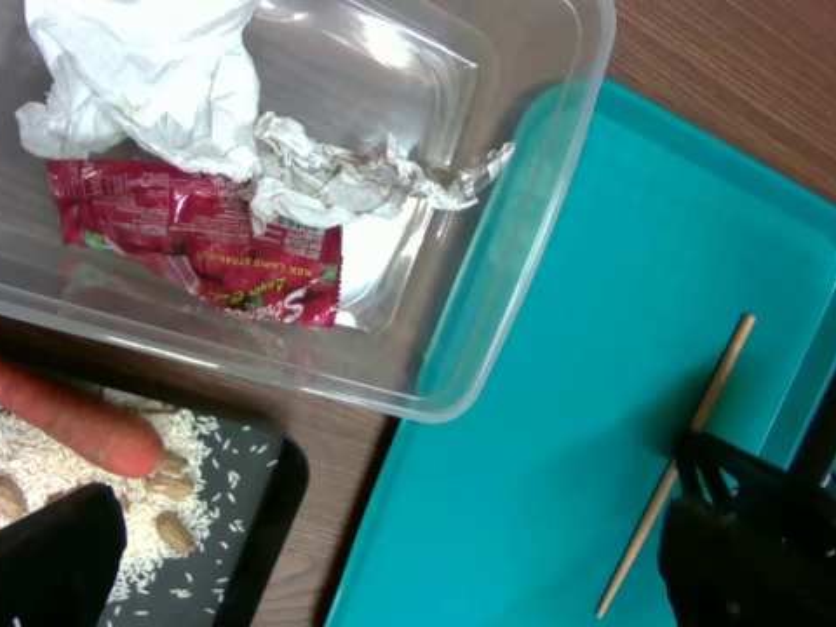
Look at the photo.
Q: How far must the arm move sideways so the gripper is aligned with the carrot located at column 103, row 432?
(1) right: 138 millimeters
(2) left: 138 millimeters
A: 2
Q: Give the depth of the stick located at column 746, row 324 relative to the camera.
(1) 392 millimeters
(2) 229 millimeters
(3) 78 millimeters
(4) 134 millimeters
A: 1
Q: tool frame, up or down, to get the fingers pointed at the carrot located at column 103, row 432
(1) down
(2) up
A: 1
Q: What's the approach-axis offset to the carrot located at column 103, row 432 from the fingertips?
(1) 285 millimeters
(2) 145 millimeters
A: 2
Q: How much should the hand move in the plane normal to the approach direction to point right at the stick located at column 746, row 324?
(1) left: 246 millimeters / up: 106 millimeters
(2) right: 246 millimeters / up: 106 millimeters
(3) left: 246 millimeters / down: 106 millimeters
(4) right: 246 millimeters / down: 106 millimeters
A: 4
